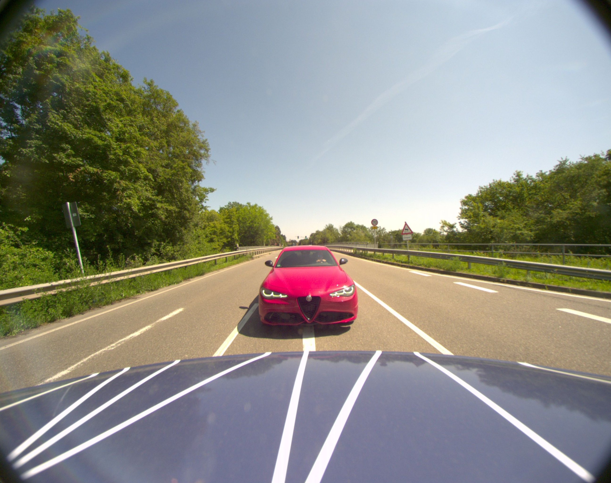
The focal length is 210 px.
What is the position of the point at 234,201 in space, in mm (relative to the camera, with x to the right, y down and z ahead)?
(-25796, -14973, 76201)

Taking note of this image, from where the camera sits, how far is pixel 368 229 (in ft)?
238

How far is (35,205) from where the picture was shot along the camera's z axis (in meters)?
7.75

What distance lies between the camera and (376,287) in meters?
7.58

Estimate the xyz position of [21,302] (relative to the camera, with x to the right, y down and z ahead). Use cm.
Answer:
(-573, 118, 431)

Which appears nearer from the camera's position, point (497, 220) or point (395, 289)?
point (395, 289)

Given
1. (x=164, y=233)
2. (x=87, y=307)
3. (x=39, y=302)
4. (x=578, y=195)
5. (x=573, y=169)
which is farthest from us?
(x=573, y=169)

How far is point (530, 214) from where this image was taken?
22.7m

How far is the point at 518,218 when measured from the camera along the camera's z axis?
20661mm

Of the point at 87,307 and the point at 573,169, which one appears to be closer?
the point at 87,307

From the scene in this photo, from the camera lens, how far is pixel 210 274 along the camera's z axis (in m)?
12.0

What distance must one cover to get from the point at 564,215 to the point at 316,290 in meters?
22.7

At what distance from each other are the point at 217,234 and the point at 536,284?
184 feet

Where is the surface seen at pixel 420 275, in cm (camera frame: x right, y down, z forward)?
(523, 145, 989)

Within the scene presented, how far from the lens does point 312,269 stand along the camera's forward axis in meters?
5.67

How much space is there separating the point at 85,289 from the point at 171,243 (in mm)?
10889

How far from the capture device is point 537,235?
18622 millimetres

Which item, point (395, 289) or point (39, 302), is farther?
point (395, 289)

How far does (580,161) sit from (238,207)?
232 feet

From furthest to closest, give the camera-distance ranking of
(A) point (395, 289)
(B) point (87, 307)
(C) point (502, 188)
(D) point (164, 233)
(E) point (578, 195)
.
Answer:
(C) point (502, 188), (E) point (578, 195), (D) point (164, 233), (A) point (395, 289), (B) point (87, 307)

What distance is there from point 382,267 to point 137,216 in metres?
13.7

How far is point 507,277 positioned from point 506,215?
870 inches

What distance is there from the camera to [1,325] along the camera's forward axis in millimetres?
4267
